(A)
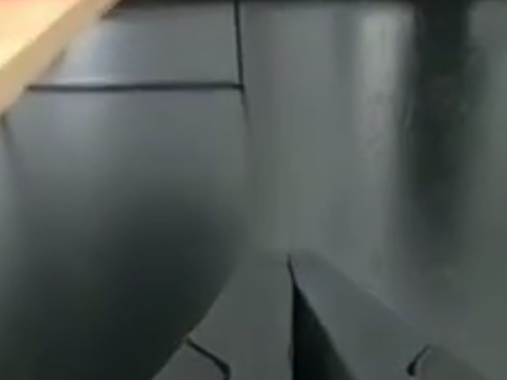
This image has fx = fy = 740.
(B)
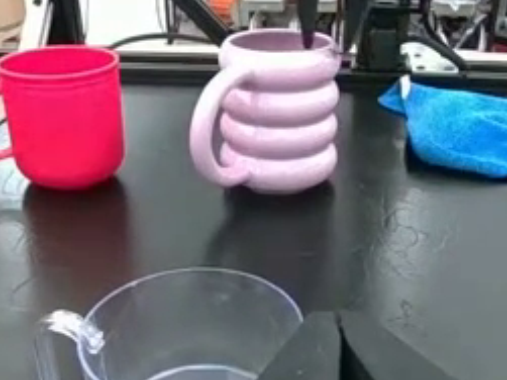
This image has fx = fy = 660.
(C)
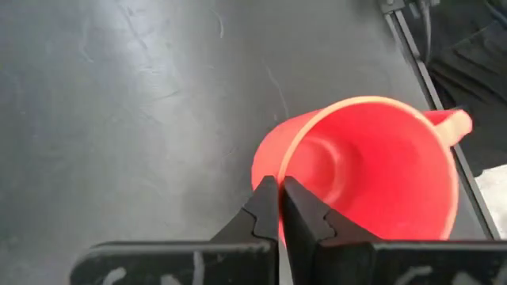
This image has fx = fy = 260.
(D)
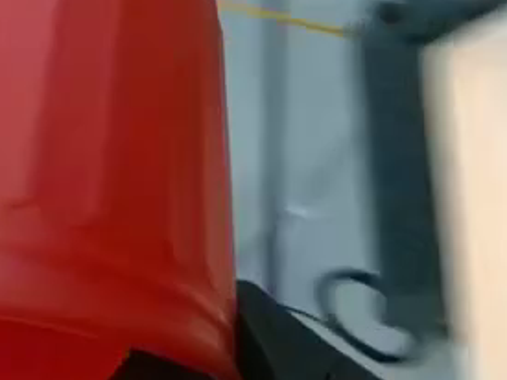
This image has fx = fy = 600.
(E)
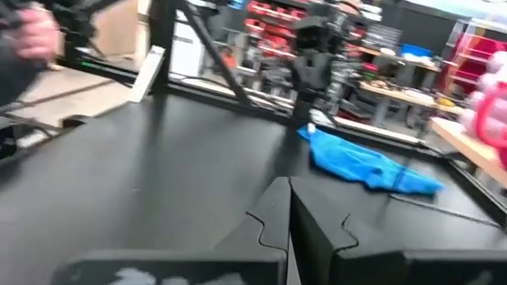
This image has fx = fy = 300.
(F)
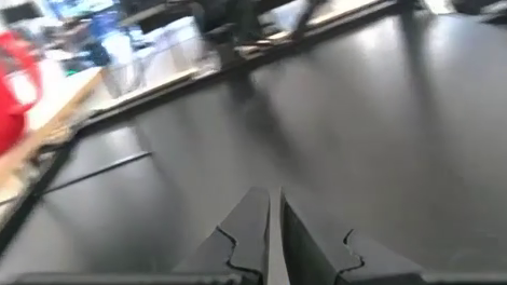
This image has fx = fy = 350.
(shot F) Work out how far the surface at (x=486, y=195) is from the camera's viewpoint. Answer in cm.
25.9
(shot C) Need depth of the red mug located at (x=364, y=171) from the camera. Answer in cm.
17.4
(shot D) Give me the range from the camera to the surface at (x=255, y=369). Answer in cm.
7.9
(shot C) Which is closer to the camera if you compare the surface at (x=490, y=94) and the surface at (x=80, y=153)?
surface at (x=80, y=153)
